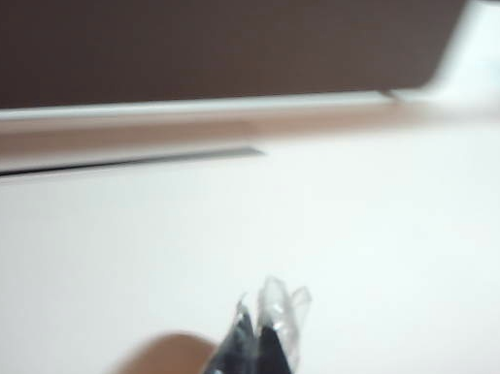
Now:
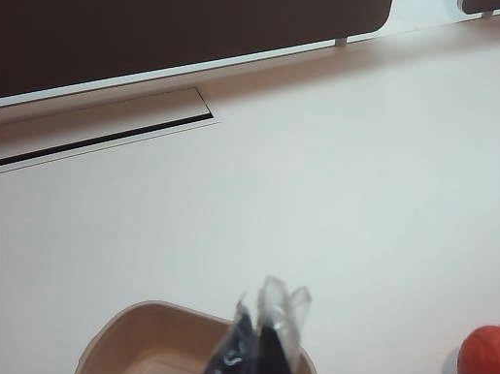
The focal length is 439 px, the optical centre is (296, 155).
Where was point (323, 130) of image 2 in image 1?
[366, 178]
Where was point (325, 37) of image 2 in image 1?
[368, 87]
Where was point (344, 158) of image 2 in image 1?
[386, 209]
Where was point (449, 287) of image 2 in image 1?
[493, 360]
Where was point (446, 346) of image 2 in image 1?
out of view
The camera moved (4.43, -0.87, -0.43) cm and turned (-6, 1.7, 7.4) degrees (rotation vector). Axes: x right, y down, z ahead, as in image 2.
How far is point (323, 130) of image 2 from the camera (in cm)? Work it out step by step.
Same point in image 1: (366, 178)
Lens distortion: small
Corrected for the turn = (366, 178) rotated by (6, -1.7, -7.4) degrees = (352, 124)
Shift in x = 352 - 323 = 29 px
Pixels from centre = 352 - 296 = 56 px
Depth = (focal length × move right - pixels from centre × move ahead) / shift = (439 × 4.43 - 56 × (-0.43)) / 29 = (1944.77 - (-24.08)) / 29 = 1968.85 / 29 = 67.9 cm
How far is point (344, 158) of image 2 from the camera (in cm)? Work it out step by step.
Same point in image 1: (386, 209)
Lens distortion: small
Corrected for the turn = (386, 209) rotated by (6, -1.7, -7.4) degrees = (375, 152)
Shift in x = 375 - 344 = 31 px
Pixels from centre = 375 - 296 = 79 px
Depth = (focal length × move right - pixels from centre × move ahead) / shift = (439 × 4.43 - 79 × (-0.43)) / 31 = (1944.77 - (-33.97)) / 31 = 1978.74 / 31 = 63.8 cm
